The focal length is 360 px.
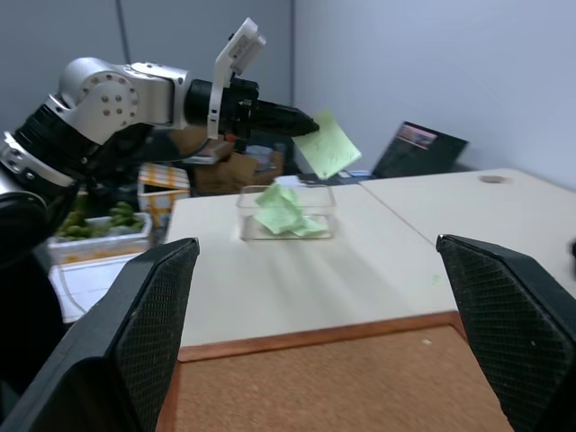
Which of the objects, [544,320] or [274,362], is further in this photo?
[274,362]

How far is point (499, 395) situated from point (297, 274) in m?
0.436

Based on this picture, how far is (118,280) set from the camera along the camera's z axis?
7.2 cm

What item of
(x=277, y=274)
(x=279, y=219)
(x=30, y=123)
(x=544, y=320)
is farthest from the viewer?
(x=279, y=219)

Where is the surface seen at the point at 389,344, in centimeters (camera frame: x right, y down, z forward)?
(11.4, 13.7, 37.4)

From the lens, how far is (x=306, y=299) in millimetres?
451

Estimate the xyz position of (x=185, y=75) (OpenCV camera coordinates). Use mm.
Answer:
(-97, -142, 357)

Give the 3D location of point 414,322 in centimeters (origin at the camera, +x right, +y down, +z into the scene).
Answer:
(14.8, 12.1, 39.4)

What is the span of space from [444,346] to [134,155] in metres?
0.397

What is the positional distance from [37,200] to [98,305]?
1.043 ft

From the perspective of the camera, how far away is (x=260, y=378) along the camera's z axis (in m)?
0.336

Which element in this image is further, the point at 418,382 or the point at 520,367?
the point at 418,382

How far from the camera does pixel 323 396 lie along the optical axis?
318 millimetres

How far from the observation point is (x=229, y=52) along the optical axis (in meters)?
0.328

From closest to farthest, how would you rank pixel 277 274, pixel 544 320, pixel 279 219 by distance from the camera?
pixel 544 320 → pixel 277 274 → pixel 279 219

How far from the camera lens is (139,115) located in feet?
1.142

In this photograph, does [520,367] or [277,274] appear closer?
[520,367]

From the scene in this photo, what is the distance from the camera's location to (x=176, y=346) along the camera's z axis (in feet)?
0.270

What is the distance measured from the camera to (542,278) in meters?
0.069

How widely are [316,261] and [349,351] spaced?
188 millimetres

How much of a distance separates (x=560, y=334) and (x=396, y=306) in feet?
1.315

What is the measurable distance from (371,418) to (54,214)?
34.5cm

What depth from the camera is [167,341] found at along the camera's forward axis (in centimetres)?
7.7
